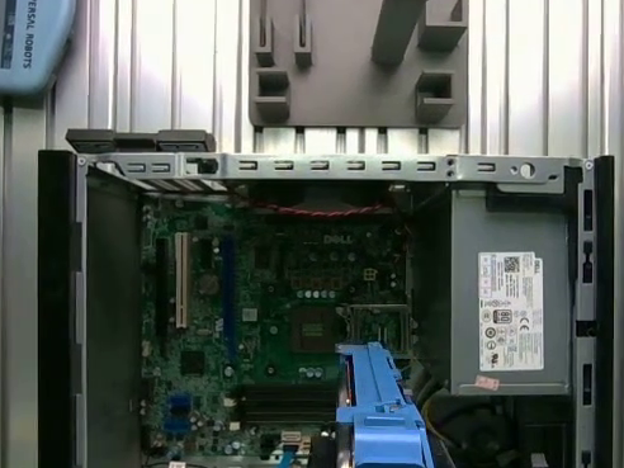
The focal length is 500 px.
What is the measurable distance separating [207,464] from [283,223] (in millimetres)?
234

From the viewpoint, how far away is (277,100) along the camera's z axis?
1.475ft

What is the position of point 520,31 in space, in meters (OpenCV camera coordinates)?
(0.206, -0.200, 0.492)

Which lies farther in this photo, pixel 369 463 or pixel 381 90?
pixel 381 90

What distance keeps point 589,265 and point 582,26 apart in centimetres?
30.6

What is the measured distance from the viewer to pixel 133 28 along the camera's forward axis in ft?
1.655

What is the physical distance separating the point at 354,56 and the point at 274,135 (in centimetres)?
10.7

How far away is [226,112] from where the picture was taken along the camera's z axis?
49.7cm

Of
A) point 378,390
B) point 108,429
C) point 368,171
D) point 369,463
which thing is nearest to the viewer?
point 369,463

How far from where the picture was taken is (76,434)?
312 millimetres

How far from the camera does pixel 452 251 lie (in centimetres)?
32.2

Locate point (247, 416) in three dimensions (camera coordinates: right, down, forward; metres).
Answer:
(-0.058, 0.167, 0.453)

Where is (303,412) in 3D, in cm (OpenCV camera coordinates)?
(-0.7, 16.3, 45.0)

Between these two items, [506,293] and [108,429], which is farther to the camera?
[108,429]

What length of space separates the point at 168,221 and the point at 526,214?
310mm

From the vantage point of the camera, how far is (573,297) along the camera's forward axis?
311 mm

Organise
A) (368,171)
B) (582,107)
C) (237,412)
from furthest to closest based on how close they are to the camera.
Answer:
(582,107)
(237,412)
(368,171)

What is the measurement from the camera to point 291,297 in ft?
1.515

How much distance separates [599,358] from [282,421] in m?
0.273

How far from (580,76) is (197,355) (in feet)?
1.502

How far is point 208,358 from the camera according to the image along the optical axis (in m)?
0.461

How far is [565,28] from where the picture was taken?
0.491 m

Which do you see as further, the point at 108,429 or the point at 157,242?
the point at 157,242
